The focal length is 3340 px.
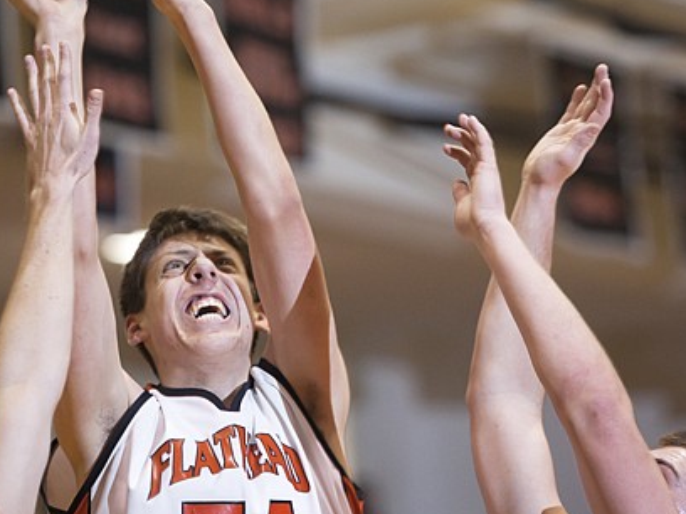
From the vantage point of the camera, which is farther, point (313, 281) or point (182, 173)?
point (182, 173)

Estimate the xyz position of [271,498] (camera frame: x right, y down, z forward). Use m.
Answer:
(-0.12, 0.42, 5.85)

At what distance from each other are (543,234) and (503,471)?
0.46 meters

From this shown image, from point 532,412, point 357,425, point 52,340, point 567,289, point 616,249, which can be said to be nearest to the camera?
point 52,340

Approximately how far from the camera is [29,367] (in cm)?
552

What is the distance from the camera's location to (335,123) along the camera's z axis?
1793cm

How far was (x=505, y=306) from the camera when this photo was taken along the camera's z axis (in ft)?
21.5

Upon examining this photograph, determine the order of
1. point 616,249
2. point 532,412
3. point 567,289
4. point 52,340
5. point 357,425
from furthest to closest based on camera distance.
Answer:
point 357,425
point 567,289
point 616,249
point 532,412
point 52,340

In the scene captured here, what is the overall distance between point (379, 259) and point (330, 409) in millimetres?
14474

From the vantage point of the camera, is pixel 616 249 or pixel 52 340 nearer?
pixel 52 340

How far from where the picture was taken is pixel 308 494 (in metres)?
5.97

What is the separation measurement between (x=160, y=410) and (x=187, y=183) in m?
11.7

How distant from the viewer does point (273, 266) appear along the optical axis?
6086 millimetres

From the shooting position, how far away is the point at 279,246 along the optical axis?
19.9 feet

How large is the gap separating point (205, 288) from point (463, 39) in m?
10.8

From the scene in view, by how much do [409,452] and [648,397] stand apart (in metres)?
1.99

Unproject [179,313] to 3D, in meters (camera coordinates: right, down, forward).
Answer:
(-0.30, 0.10, 6.10)

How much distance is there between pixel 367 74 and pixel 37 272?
1210cm

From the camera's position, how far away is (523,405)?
21.5 feet

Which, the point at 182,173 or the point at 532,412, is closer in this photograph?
the point at 532,412

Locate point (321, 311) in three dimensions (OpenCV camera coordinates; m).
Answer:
(-0.04, 0.10, 6.20)

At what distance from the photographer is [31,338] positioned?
5.54 m

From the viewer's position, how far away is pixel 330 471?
6123 mm
